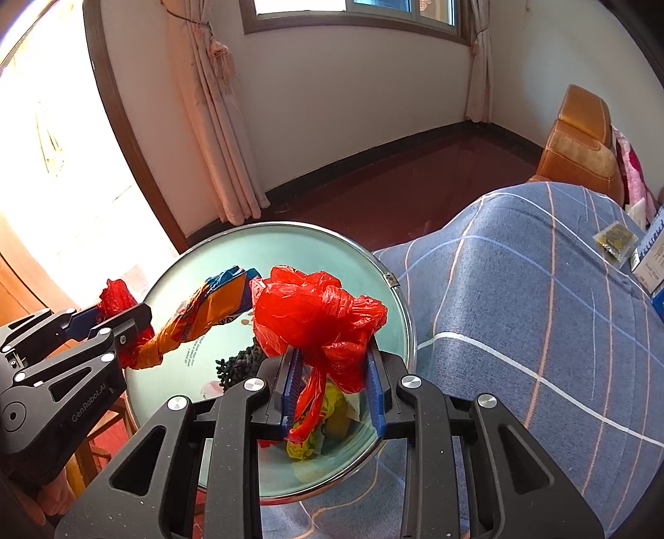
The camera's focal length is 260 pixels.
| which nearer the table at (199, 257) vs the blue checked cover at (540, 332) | blue checked cover |
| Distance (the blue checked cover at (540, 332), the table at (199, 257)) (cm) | 28.6 |
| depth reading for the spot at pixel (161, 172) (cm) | 77.2 |
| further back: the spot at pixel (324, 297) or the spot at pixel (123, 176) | spot at pixel (123, 176) |
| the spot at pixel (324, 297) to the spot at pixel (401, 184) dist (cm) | 140.4 |
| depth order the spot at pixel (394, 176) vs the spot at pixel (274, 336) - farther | spot at pixel (394, 176) |
